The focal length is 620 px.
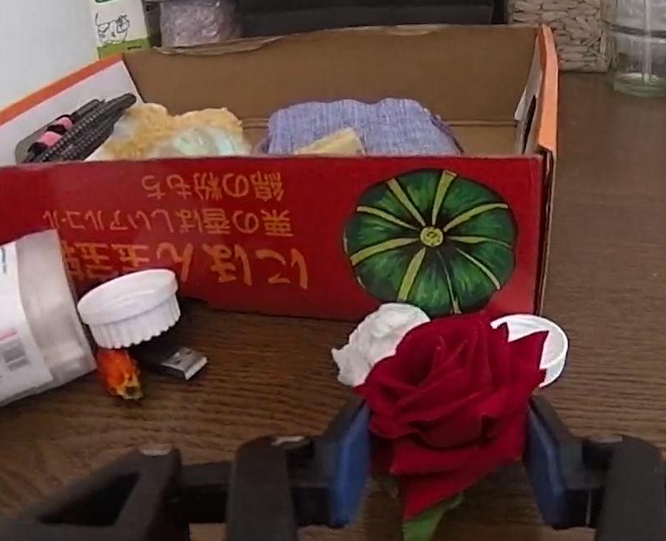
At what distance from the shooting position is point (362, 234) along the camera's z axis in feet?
0.690

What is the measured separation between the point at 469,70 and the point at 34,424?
12.83 inches

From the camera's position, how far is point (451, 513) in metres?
0.158

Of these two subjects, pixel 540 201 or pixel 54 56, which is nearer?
pixel 540 201

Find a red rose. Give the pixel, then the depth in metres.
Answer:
(448, 396), 0.130 metres

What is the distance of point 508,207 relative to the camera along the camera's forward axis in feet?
0.620

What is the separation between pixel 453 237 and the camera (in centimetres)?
20.0

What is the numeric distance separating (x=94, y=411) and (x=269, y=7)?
0.476 m

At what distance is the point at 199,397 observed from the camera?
213mm

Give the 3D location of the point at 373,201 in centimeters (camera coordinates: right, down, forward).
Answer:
(1.3, -2.3, 20.1)

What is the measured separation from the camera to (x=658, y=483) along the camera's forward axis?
0.242ft

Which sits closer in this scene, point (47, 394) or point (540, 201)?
point (540, 201)

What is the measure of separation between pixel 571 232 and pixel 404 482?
18.6 centimetres

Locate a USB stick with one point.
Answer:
[178,363]

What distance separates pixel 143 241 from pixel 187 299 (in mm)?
34

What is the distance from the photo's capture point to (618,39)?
0.439m

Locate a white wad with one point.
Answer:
[377, 338]

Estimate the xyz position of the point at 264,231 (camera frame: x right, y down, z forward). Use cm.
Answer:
(-2.5, -1.4, 22.2)

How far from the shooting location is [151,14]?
0.673 m

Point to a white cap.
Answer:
(554,353)

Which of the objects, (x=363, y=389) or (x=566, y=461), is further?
(x=363, y=389)
